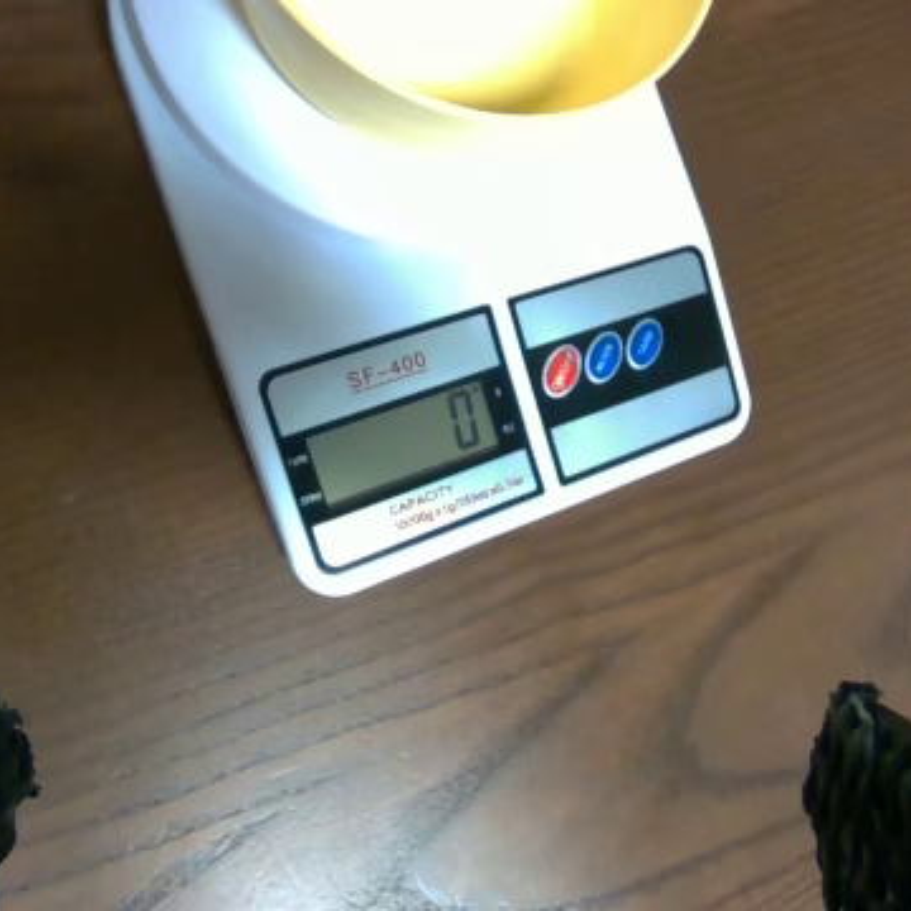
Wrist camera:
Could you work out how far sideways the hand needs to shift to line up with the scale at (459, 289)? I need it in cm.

right 1.0 centimetres

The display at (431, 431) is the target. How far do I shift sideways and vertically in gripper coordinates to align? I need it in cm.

right 0.2 centimetres, then down 2.0 centimetres

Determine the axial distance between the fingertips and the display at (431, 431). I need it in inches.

5.2 inches

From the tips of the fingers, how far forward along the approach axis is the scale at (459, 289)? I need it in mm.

152 millimetres

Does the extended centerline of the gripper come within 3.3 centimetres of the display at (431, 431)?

yep

